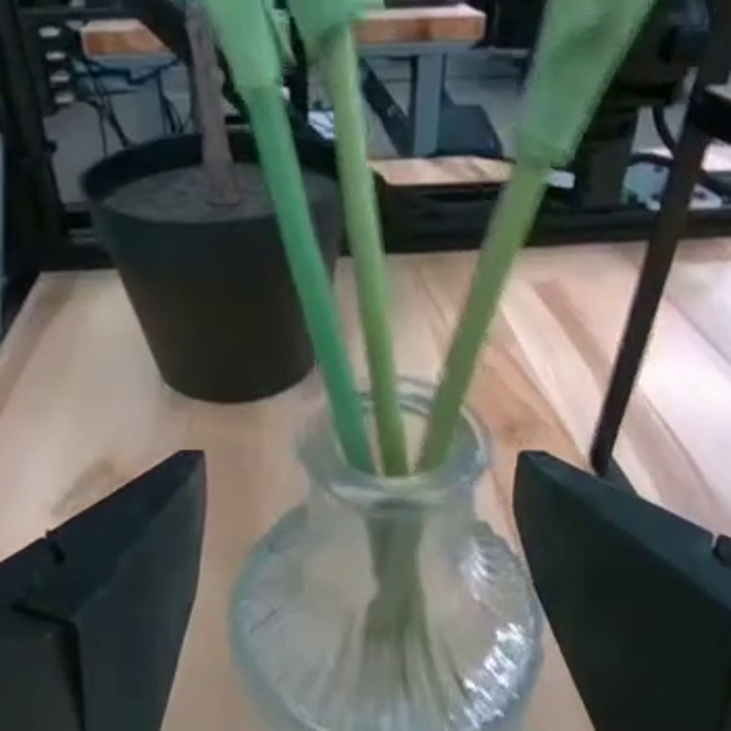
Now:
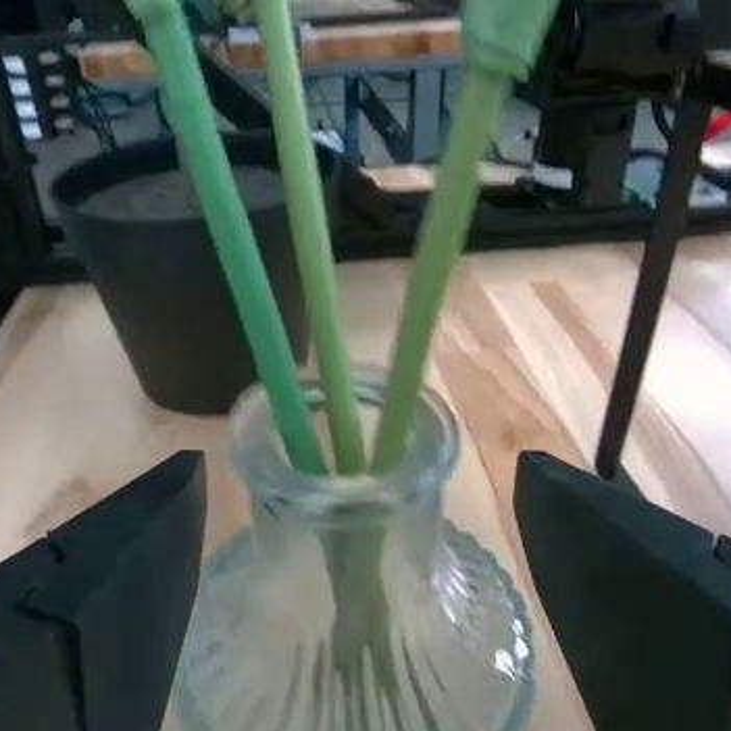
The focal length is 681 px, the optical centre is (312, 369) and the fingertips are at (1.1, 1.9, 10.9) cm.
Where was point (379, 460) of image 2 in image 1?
[421, 463]
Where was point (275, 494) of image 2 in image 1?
[332, 487]
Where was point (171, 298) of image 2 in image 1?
[196, 293]
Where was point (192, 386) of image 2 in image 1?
[213, 375]
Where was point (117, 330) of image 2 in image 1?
[139, 318]
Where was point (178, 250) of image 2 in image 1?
[205, 249]
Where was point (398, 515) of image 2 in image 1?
[435, 511]
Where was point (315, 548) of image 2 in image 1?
[362, 535]
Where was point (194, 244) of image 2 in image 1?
[222, 246]
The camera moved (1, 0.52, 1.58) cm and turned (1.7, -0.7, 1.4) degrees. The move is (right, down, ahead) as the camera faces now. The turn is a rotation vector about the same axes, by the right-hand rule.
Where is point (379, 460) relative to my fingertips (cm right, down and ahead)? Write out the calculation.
In image 1: (421, 463)
Lens distortion: small
Without the rotation = (421, 463) rotated by (-1.7, 0.7, -1.4) degrees = (433, 481)
Parallax in x = 433 - 379 = 54 px
Pixels from centre = 433 - 312 = 121 px
Depth = (focal length × move right - pixels from centre × move ahead) / parallax = (681 × 1 - 121 × 1.58) / 54 = (681 - 191.18) / 54 = 489.82 / 54 = 9.1 cm
Right of the camera = (x - centre x) × depth / focal length = (379 - 312) × 9.1 / 681 = 0.9 cm
Down from the camera = (y - centre y) × depth / focal length = (460 - 369) × 9.1 / 681 = 1.2 cm
Offset = (right, down, depth) - fingertips = (0.9, 1.2, 9.1) - (1.1, 1.9, 10.9) = (-0.2, -0.7, -1.8) cm
Would closing now pinch that exact spot? maybe
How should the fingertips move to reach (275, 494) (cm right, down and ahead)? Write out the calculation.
In image 1: (332, 487)
Lens distortion: small
Without the rotation = (332, 487) rotated by (-1.7, 0.7, -1.4) degrees = (344, 507)
Parallax in x = 344 - 275 = 69 px
Pixels from centre = 344 - 312 = 32 px
Depth = (focal length × move right - pixels from centre × move ahead) / parallax = (681 × 1 - 32 × 1.58) / 69 = (681 - 50.56) / 69 = 630.44 / 69 = 9.1 cm
Right of the camera = (x - centre x) × depth / focal length = (275 - 312) × 9.1 / 681 = -0.5 cm
Down from the camera = (y - centre y) × depth / focal length = (494 - 369) × 9.1 / 681 = 1.7 cm
Offset = (right, down, depth) - fingertips = (-0.5, 1.7, 9.1) - (1.1, 1.9, 10.9) = (-1.6, -0.2, -1.8) cm
Would closing now pinch that exact spot? yes
